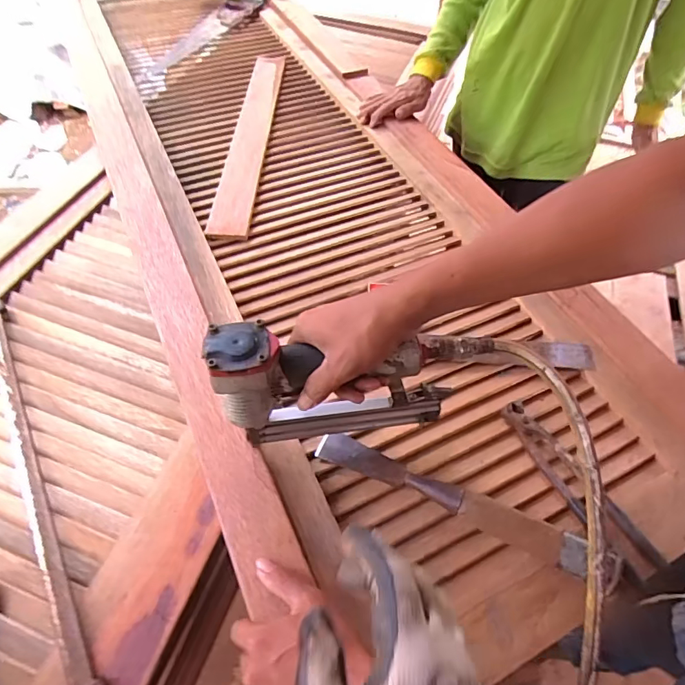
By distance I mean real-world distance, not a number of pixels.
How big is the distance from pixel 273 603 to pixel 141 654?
14.9 cm

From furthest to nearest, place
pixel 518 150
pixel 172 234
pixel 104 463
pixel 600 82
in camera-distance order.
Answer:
pixel 518 150
pixel 600 82
pixel 172 234
pixel 104 463

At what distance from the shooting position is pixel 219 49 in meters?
1.172

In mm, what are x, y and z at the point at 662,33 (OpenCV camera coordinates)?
(592, -572, 851)

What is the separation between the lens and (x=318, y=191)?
84.0 cm

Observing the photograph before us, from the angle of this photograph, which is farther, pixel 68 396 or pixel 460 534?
pixel 68 396

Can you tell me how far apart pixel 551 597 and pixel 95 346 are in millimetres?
669

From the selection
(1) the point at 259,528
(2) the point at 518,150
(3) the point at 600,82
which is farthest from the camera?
(2) the point at 518,150

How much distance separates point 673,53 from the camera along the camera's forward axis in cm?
86.1

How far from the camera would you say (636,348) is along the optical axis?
64.1 centimetres

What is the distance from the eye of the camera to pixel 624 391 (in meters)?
0.611

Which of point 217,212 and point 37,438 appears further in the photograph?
point 217,212

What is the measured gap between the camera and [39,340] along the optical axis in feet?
2.318

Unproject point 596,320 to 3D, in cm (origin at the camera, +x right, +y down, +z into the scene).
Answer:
(35.9, -3.2, 66.1)

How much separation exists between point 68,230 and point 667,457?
0.988 m

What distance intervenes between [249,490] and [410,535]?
0.178 metres

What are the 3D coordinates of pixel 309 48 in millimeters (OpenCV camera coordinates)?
(-82, -729, 1144)

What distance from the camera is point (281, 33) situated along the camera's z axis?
122.1cm

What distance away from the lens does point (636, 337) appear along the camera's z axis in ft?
2.136

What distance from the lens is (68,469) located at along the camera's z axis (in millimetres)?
596

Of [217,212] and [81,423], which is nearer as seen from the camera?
[81,423]

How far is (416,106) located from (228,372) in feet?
2.557

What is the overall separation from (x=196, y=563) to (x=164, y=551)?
0.136 ft
